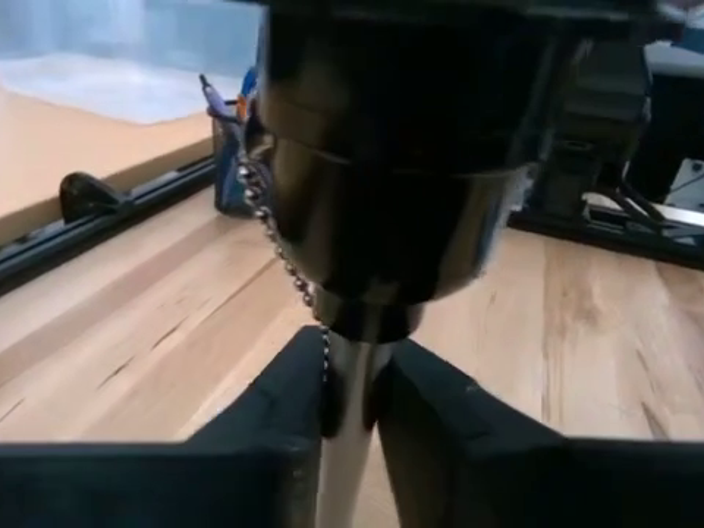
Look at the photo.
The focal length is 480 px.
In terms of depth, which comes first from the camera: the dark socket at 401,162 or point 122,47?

The dark socket at 401,162.

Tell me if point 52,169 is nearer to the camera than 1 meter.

Yes.

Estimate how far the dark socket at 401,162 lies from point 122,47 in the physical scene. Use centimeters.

69.0 centimeters.

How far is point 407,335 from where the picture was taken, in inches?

3.1 inches.

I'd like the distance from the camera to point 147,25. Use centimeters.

59.3 centimeters.

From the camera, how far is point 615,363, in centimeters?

33.0 centimeters.

